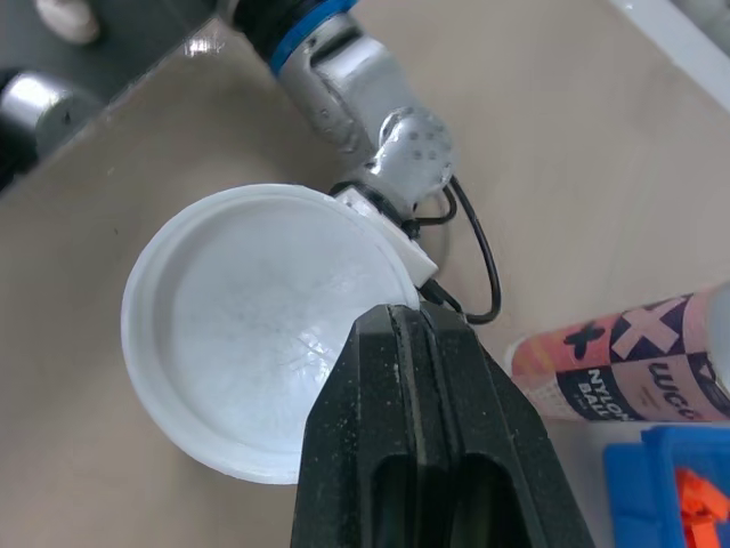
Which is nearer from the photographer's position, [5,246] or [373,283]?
[373,283]

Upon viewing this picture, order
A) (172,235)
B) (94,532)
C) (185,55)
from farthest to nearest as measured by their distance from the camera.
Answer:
(185,55) → (94,532) → (172,235)

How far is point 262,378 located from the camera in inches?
4.21

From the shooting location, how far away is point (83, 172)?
0.262 meters

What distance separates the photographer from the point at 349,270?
0.107 meters

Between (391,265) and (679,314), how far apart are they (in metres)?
0.188

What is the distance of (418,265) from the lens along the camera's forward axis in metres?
0.219

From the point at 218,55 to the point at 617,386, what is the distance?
0.329 m

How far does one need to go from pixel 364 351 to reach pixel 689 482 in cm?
36.2

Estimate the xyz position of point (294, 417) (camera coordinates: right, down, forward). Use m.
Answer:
(-0.017, 0.033, 0.104)

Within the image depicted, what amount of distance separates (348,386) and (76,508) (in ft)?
0.741

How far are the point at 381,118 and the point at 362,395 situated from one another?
217 millimetres

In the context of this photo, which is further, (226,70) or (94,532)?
(226,70)

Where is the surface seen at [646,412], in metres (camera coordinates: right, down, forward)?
(0.144, 0.071, 0.229)

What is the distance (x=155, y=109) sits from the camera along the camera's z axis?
0.940ft

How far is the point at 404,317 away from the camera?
0.080m

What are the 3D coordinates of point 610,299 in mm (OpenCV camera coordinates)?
(212, 22, 388)

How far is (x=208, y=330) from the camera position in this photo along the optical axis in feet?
0.345

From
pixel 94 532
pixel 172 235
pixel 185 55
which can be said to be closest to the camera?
pixel 172 235

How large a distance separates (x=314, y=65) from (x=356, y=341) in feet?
0.706

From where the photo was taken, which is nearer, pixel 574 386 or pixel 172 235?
pixel 172 235

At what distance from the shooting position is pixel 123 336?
0.314 ft

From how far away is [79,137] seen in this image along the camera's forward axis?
0.878 feet
